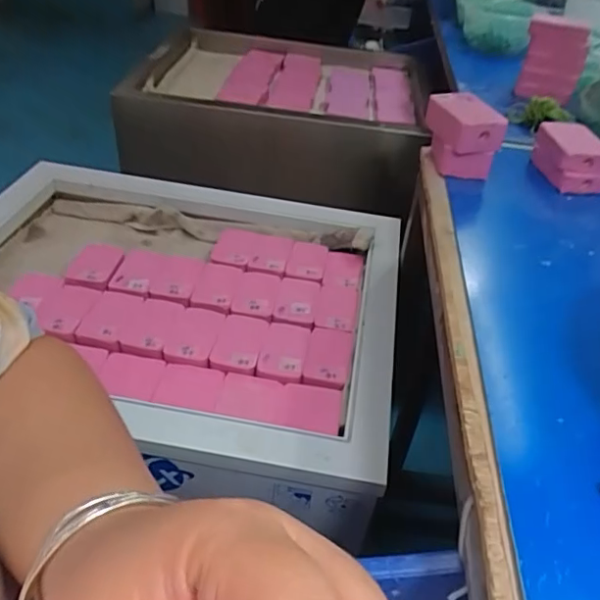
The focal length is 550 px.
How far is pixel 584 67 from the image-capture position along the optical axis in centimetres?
68.4

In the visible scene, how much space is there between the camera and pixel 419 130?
81.9 centimetres

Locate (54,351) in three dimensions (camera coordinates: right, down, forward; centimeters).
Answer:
(-13.6, 2.9, 30.8)

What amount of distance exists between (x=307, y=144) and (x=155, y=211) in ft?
0.88

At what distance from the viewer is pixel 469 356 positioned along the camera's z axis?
0.33 metres

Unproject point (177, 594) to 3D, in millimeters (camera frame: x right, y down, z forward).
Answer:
(-28, 68, 126)

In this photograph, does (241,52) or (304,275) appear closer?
(304,275)

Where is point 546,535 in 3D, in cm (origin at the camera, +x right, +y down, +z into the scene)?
(11.1, 10.6, 24.3)

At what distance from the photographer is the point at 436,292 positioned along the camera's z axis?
0.43 metres

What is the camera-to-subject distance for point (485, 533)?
24.6 cm

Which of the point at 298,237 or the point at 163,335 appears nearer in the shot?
the point at 163,335

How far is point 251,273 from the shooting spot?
644 millimetres

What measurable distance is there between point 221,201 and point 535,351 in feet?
1.64

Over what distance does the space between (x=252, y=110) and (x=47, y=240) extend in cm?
34.2

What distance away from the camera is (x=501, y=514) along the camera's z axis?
0.25 m

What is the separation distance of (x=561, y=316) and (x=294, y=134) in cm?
56.6

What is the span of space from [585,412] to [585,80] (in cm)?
55.5

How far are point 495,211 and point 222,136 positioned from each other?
19.83 inches

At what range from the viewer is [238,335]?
0.56m

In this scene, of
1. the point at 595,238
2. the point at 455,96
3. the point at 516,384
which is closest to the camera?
the point at 516,384

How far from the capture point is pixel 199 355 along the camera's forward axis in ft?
1.77

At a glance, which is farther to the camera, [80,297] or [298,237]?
[298,237]

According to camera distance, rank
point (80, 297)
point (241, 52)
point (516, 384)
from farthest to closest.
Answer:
point (241, 52)
point (80, 297)
point (516, 384)
